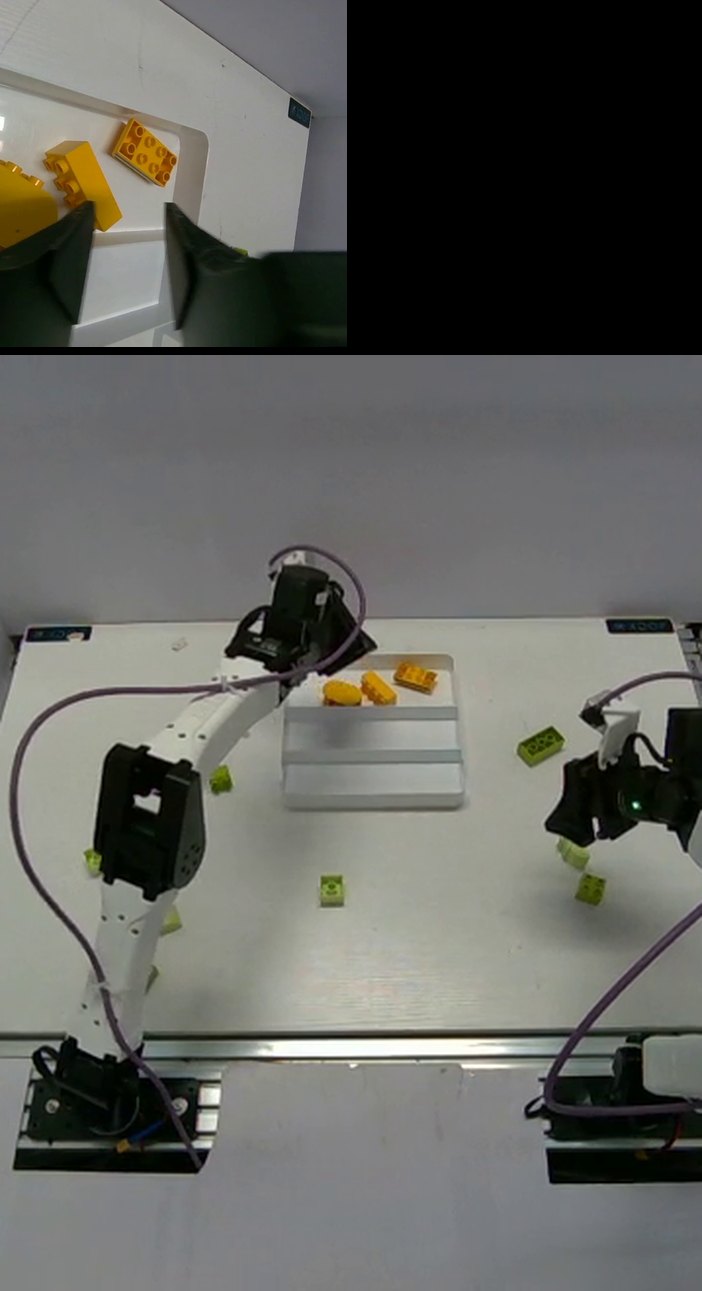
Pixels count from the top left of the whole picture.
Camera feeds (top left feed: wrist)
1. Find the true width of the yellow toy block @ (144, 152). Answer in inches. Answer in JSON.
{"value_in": 1.3}
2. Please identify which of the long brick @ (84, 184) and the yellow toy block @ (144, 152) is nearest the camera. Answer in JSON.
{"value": "long brick"}
